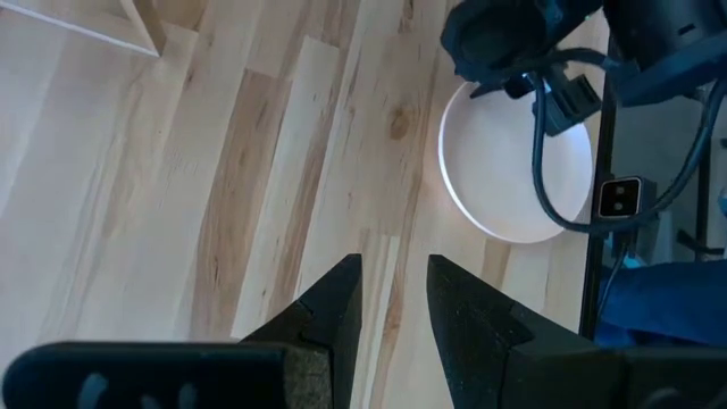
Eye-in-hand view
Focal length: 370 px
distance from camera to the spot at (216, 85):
32.2 cm
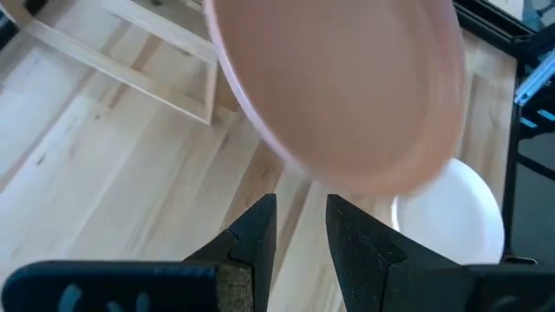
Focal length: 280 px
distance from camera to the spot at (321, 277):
35.5 cm
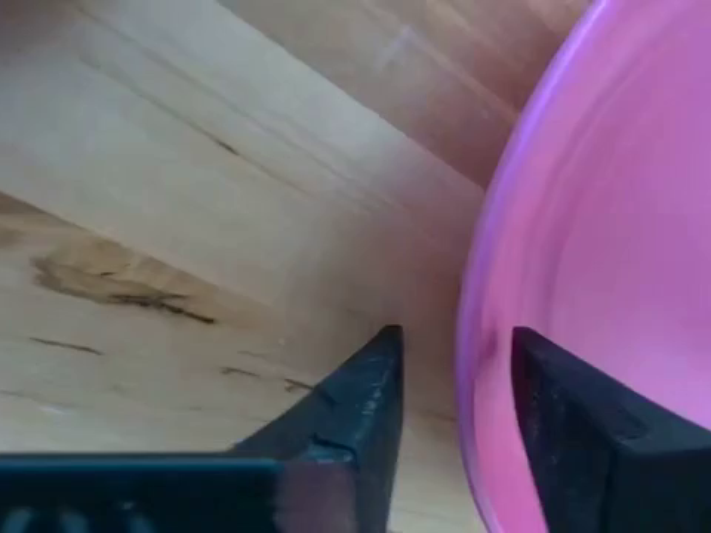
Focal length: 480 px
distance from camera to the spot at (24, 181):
8.5 cm
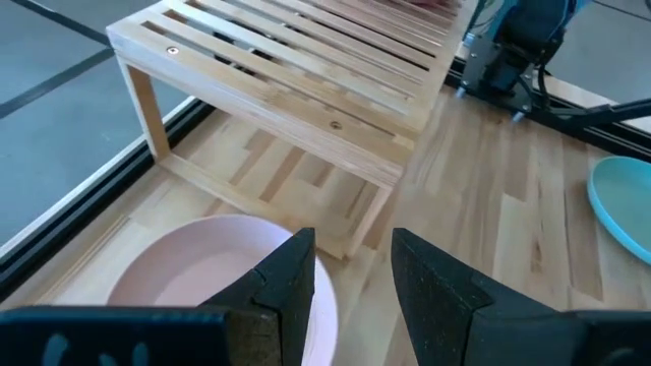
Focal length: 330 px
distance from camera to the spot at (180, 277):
31.7 cm
